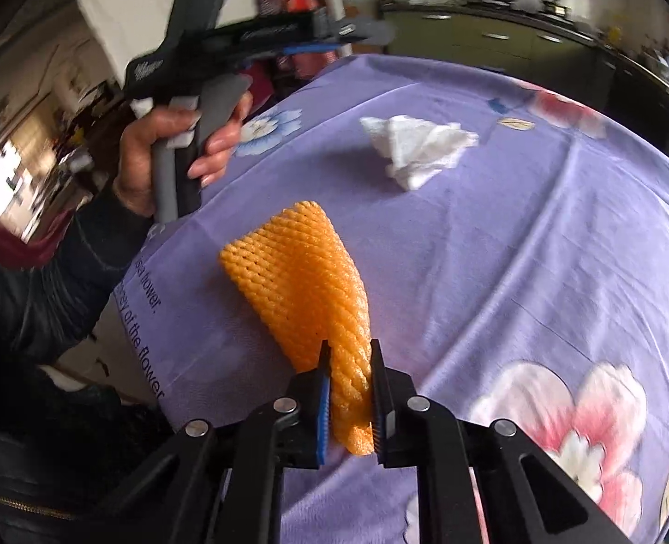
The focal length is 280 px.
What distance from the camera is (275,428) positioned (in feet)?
0.222

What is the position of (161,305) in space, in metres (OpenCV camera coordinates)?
(-0.139, 0.026, 0.196)

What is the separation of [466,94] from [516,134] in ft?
0.368

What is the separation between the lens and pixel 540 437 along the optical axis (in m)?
0.095

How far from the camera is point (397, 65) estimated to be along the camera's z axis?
0.358 metres

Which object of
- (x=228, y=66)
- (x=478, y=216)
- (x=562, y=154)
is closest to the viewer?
(x=228, y=66)

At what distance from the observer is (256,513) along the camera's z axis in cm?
4.0

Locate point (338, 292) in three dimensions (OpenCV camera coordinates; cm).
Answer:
(0.2, 0.9, 12.7)

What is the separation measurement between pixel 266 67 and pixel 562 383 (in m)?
1.503

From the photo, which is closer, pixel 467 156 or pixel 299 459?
pixel 299 459

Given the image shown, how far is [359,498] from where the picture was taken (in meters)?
0.102

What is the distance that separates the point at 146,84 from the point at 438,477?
22.3 cm

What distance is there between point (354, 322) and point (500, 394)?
3.34 inches

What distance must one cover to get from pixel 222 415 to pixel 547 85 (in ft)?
6.196

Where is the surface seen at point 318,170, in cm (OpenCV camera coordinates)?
(-1.5, -9.2, 24.6)

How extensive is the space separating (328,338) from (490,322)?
9.0 cm

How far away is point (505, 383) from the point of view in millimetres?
117

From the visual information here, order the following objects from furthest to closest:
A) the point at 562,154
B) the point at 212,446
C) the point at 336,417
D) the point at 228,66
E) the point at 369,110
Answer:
the point at 369,110 → the point at 562,154 → the point at 228,66 → the point at 336,417 → the point at 212,446

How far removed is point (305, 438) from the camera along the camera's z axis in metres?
0.069

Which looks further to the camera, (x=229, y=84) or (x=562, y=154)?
(x=562, y=154)

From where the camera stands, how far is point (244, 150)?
305 mm

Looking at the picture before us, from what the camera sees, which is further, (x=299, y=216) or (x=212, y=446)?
(x=299, y=216)

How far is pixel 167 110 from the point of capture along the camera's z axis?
0.145m
